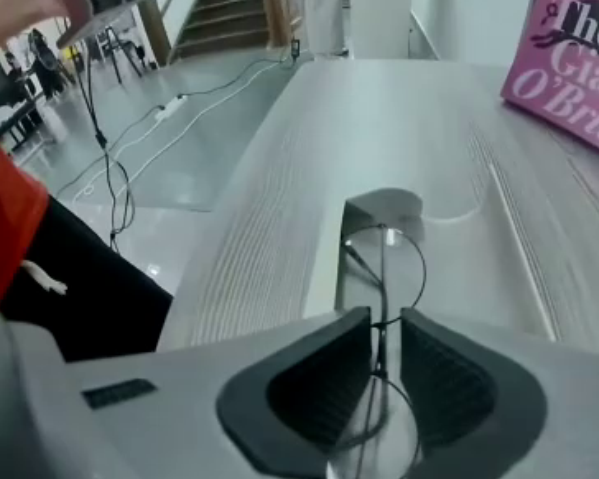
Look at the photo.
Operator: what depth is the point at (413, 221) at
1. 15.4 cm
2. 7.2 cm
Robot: 1
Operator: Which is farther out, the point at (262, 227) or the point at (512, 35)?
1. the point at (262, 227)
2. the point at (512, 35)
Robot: 2
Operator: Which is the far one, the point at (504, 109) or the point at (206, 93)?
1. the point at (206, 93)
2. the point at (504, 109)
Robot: 1
